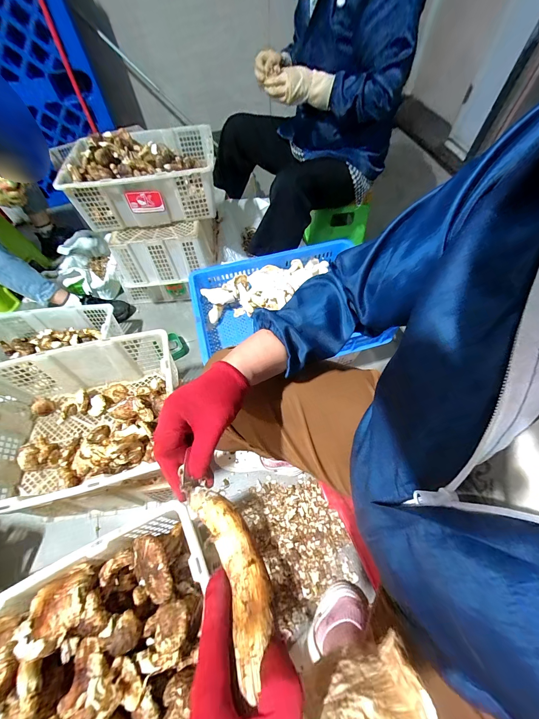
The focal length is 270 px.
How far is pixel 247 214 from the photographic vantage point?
127.1 centimetres

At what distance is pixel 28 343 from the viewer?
992mm

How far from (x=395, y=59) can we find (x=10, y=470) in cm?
142.3

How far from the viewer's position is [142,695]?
412 mm

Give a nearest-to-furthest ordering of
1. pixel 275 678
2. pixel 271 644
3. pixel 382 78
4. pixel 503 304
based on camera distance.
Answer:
pixel 503 304
pixel 275 678
pixel 271 644
pixel 382 78

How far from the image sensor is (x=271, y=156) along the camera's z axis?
1222 millimetres

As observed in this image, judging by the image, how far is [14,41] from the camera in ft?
3.96

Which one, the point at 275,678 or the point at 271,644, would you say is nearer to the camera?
the point at 275,678

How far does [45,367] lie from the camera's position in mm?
704

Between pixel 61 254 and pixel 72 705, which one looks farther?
pixel 61 254

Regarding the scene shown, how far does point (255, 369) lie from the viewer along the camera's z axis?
316 millimetres

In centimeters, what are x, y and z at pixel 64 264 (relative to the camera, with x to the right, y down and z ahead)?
(-95.2, -43.9, 123.6)

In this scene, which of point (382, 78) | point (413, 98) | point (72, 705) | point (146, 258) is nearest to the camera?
point (72, 705)

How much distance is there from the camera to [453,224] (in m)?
0.20

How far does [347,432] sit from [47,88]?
2.13m

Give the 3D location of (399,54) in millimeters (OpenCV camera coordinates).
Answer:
(328, -771, 685)

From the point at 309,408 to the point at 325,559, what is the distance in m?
0.54

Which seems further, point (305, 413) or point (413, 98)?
point (413, 98)

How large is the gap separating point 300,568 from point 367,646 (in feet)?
1.77

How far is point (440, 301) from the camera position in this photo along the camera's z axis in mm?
180

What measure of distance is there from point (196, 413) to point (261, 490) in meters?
0.63

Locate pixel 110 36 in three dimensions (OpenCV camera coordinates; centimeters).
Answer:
(-79.8, -161.1, 133.3)

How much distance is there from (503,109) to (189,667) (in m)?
1.45
